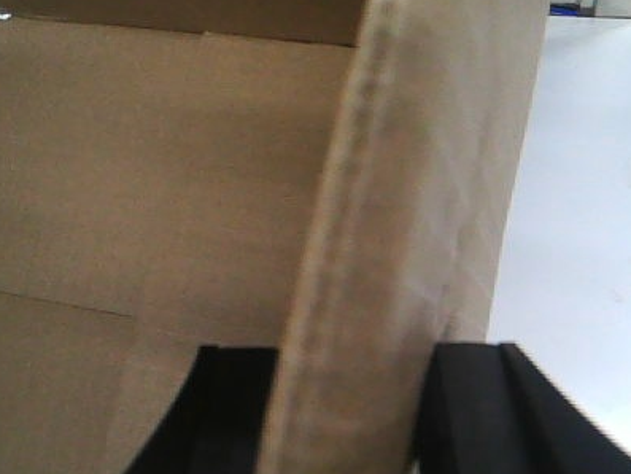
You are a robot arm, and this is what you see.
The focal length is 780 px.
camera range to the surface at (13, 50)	39.7 centimetres
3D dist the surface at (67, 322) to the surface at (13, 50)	14.2 centimetres
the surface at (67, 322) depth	36.5 centimetres
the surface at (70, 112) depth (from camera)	38.1 centimetres
